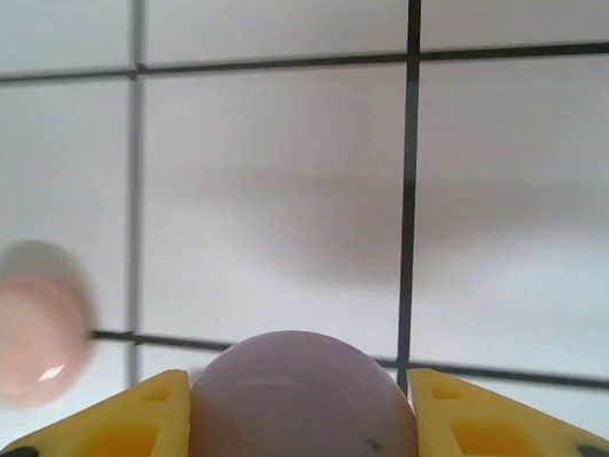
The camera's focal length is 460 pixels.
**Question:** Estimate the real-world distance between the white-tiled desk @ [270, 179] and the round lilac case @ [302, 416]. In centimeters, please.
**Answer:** About 9.2 cm.

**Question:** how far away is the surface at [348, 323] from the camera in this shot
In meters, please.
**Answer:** The depth is 0.153 m.

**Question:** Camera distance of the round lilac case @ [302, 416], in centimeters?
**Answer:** 8.2 cm from the camera.

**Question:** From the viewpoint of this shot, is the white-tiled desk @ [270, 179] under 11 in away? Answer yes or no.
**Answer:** yes

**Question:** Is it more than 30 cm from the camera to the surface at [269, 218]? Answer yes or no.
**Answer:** no

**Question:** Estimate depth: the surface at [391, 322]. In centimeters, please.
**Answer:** 15.0 cm.

